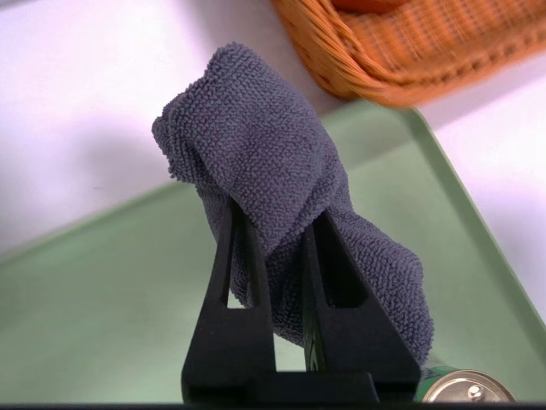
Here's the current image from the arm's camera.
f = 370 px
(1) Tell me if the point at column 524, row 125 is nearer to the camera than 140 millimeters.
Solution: No.
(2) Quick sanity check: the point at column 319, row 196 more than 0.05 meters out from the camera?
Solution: Yes.
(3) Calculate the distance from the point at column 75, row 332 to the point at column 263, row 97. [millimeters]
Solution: My estimate is 190 millimeters.
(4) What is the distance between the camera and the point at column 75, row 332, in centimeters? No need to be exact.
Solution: Depth: 21 centimeters.
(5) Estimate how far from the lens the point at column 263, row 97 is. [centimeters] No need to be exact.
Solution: I'd estimate 10 centimeters.
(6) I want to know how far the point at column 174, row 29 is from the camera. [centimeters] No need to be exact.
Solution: Roughly 27 centimeters.
